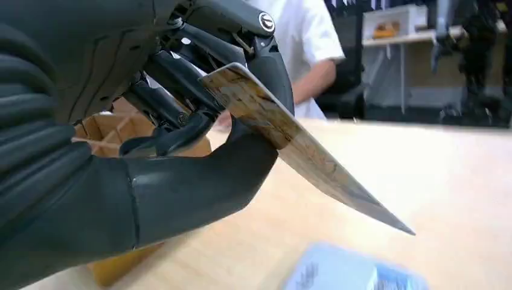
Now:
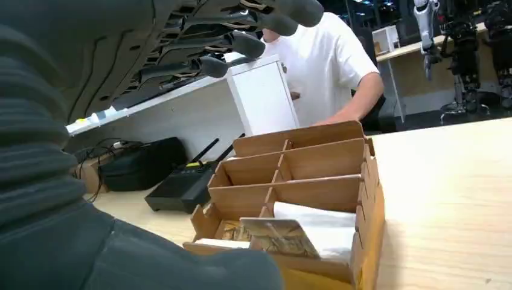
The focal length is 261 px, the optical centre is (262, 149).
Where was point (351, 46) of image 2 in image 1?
[320, 19]
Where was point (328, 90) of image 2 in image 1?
[290, 63]
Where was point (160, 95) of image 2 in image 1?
hidden
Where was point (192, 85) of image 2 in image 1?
hidden
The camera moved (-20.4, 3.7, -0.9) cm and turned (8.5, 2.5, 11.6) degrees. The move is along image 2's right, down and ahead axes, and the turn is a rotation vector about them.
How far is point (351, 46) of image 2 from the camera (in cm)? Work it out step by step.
Match in image 1: (320, 19)
Lens distortion: small
Without the rotation = (320, 19) rotated by (-8.5, -2.5, -11.6) degrees = (283, 58)
Disparity in x = 283 - 351 = -68 px
Pixels from centre = 283 - 262 = 21 px
Depth = (focal length * move right - pixels from centre * move ahead) / disparity = (261 * (-20.4) - 21 * (-0.9)) / (-68) = (-5324.4 - (-18.9)) / (-68) = -5305.5 / (-68) = 78.0 cm
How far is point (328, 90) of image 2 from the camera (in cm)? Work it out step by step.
Match in image 1: (290, 63)
Lens distortion: small
Without the rotation = (290, 63) rotated by (-8.5, -2.5, -11.6) degrees = (264, 102)
Disparity in x = 264 - 328 = -64 px
Pixels from centre = 264 - 262 = 2 px
Depth = (focal length * move right - pixels from centre * move ahead) / disparity = (261 * (-20.4) - 2 * (-0.9)) / (-64) = (-5324.4 - (-1.8)) / (-64) = -5322.6 / (-64) = 83.2 cm
